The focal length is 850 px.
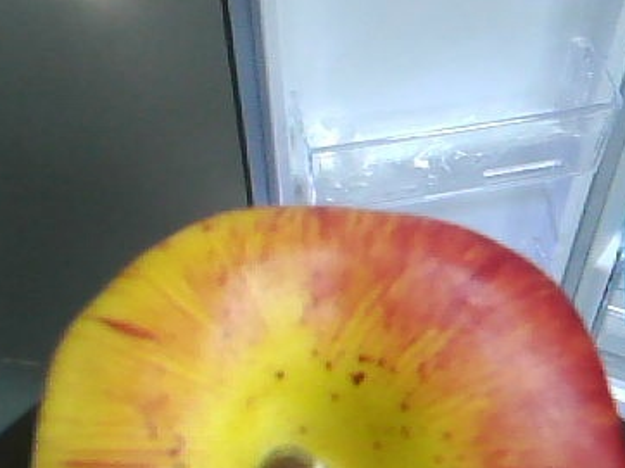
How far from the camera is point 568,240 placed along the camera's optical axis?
3.100ft

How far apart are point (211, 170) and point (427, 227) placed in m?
1.730

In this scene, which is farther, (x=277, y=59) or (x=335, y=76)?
(x=335, y=76)

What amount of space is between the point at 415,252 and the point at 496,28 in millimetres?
682

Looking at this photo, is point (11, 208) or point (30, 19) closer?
point (11, 208)

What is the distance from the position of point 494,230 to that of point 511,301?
0.854 m

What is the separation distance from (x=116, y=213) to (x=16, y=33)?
0.728m

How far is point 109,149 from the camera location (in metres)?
1.864

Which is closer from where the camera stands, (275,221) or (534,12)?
(275,221)

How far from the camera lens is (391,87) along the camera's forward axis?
75.9cm

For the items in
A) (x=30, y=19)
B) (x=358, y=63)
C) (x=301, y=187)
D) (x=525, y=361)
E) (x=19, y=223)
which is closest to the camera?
(x=525, y=361)

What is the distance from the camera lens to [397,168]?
756mm

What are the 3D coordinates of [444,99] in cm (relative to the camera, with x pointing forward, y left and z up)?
(78.1, -12.1, 12.4)

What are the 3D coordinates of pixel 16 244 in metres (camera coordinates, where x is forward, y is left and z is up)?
(1.690, 0.581, -0.020)

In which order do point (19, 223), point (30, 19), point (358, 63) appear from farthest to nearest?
point (30, 19)
point (19, 223)
point (358, 63)

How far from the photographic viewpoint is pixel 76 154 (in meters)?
1.859

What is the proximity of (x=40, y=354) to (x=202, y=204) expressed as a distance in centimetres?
43.8

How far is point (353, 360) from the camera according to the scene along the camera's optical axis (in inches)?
3.52

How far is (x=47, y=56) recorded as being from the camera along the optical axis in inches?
82.82

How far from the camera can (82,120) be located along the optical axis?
6.345 ft

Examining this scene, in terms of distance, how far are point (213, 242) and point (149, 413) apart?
21 millimetres

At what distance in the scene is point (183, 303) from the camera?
0.091m

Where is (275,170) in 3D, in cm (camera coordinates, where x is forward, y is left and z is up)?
(77.1, 3.4, 5.8)
